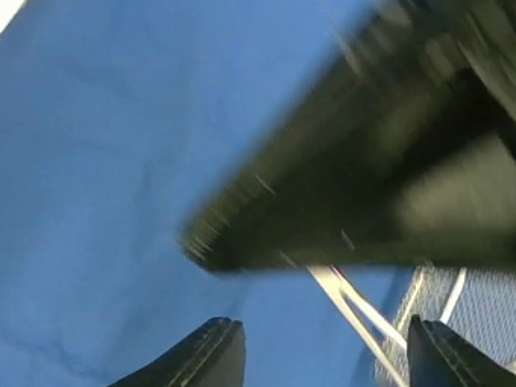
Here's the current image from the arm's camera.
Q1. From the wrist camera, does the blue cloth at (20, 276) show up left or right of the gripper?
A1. The blue cloth at (20, 276)? left.

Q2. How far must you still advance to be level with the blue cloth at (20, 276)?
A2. Around 14.3 cm to go.

